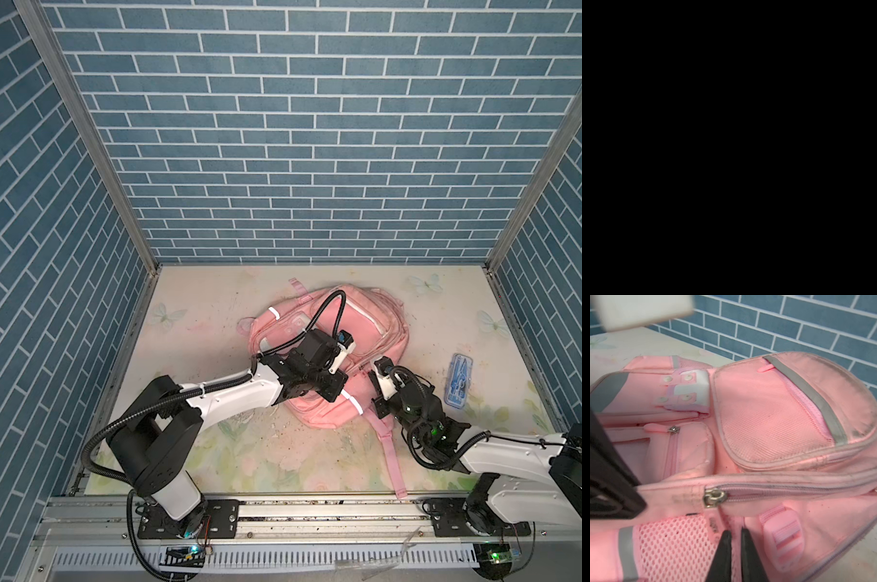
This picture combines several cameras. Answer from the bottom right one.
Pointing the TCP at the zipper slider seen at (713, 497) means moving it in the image up.
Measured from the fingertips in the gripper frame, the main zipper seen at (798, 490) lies 0.044 m to the right, 0.014 m up and 0.021 m forward.
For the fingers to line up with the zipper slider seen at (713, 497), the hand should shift 0.011 m to the left.
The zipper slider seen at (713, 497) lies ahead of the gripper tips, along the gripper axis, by 0.012 m.
